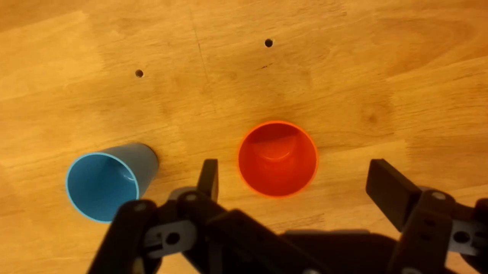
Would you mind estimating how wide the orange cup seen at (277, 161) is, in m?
Approximately 0.083 m.
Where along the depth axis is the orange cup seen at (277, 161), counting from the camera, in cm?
Approximately 34.9 cm.
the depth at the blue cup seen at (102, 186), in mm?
Approximately 338 mm.
